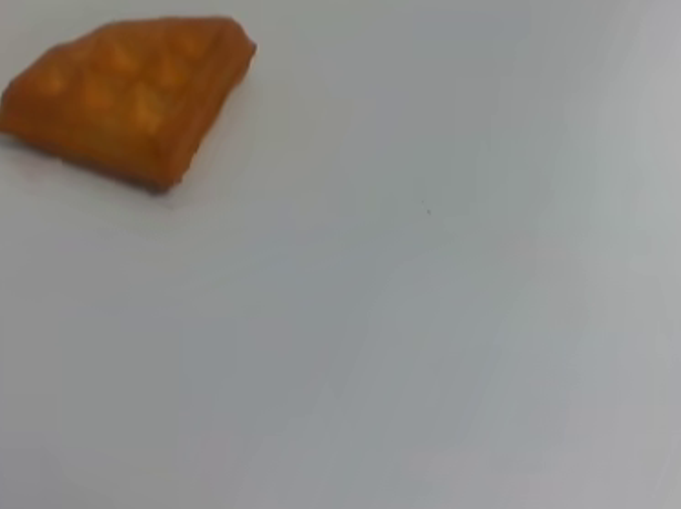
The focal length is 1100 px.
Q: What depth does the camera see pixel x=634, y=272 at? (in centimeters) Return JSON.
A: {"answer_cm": 43.3}
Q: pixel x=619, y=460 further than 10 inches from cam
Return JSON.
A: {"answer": true}
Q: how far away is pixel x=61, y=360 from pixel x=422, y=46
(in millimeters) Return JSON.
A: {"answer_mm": 212}
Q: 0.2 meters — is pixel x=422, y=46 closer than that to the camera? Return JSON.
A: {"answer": false}
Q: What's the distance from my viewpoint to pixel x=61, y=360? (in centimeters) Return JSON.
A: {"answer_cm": 41.7}
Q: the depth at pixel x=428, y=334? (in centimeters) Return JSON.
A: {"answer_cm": 41.9}
